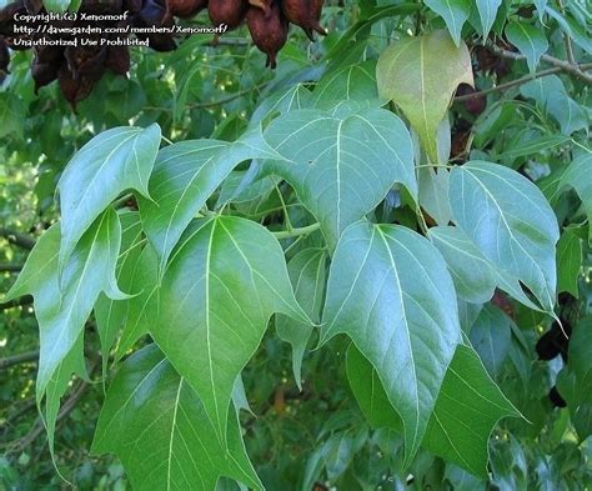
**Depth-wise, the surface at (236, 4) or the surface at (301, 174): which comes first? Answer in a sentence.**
That would be the surface at (301, 174).

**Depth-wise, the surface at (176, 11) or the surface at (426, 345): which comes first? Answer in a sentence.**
That would be the surface at (426, 345).

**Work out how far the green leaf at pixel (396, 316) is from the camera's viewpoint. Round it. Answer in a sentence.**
It's about 78 cm away.

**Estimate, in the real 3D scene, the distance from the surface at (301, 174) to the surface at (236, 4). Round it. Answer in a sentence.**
It comes to 22 cm.

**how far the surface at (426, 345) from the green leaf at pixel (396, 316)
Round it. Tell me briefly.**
Straight line: 2 cm.

